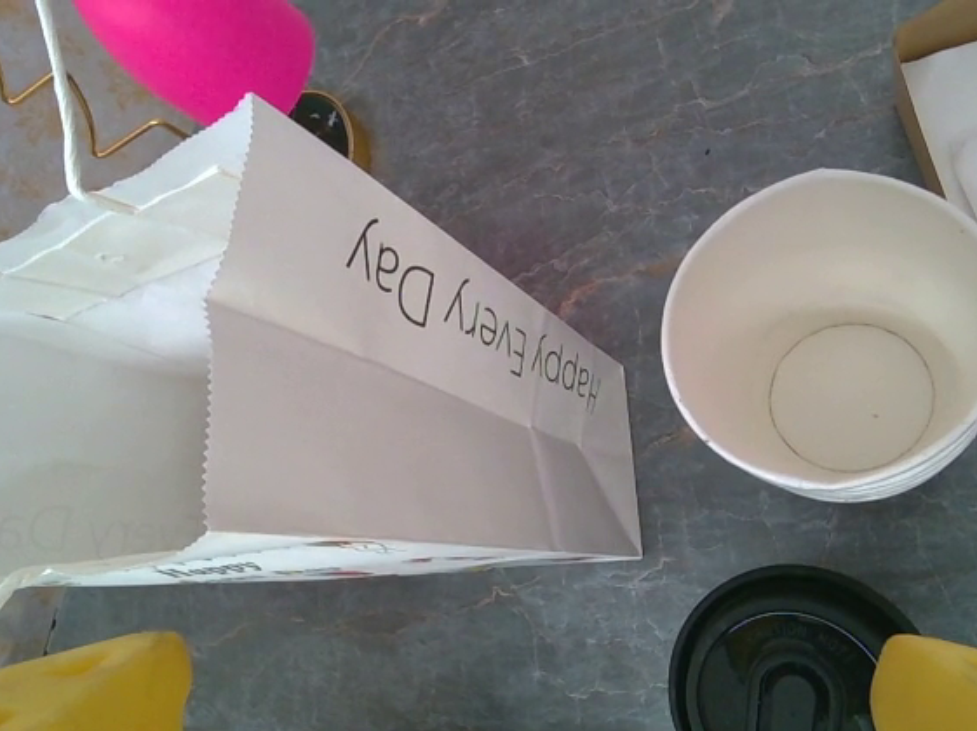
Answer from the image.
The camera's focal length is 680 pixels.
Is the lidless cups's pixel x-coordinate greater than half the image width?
yes
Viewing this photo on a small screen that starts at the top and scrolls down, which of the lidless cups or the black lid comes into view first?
the lidless cups
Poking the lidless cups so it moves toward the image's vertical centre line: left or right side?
right
